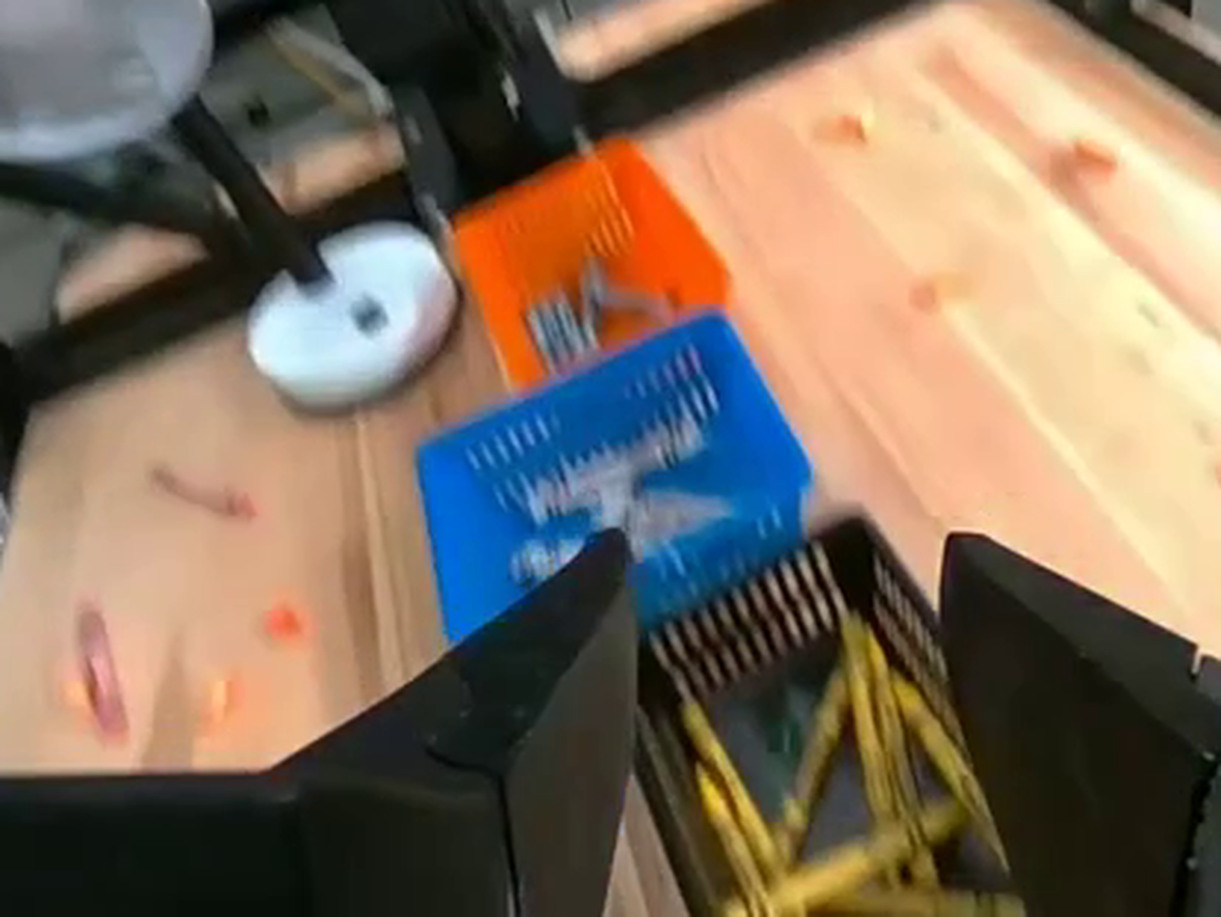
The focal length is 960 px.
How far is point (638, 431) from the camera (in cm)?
45.8
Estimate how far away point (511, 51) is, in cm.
60.0
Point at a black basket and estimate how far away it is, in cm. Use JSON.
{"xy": [744, 647], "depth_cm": 36.8}
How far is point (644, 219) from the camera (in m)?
0.548
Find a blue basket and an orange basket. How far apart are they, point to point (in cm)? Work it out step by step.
Blue basket: pixel (679, 381), depth ≈ 44.8 cm
Orange basket: pixel (600, 213), depth ≈ 55.4 cm
Offset across the image ≈ 11.2 cm
Depth offset = 55.4 − 44.8 = 10.6 cm
Straight-line distance = √(offset across the image² + depth offset²) = √(11.2² + 10.6²) = 15.4 cm
